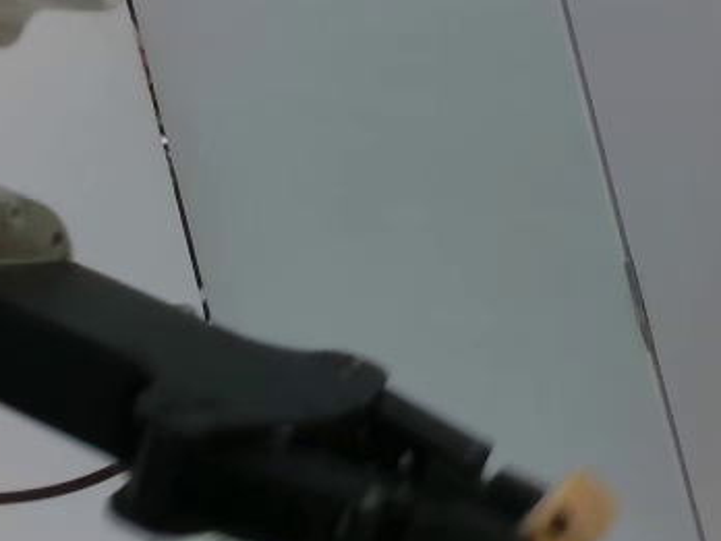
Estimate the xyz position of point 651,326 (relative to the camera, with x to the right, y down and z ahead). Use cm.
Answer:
(15.0, 2.9, 64.2)

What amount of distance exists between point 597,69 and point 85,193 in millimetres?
434

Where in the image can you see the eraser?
[564, 521]

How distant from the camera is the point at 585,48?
2.116 feet

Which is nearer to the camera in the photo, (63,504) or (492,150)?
(492,150)

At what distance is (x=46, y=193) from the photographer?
0.91m

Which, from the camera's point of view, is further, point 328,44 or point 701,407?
point 328,44

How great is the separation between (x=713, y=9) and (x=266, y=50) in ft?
1.18

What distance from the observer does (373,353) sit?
821 mm

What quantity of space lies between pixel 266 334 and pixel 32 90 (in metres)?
0.24

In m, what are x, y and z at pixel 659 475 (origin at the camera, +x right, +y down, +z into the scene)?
(0.157, 0.108, 0.655)

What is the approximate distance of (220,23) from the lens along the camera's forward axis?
0.89m

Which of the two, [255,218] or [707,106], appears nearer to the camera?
[707,106]

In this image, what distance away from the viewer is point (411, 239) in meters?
0.78

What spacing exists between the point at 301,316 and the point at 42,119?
0.782 ft

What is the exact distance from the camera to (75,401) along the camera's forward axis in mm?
295

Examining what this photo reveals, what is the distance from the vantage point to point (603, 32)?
0.63 m

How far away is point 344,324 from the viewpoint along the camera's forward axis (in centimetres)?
84.2
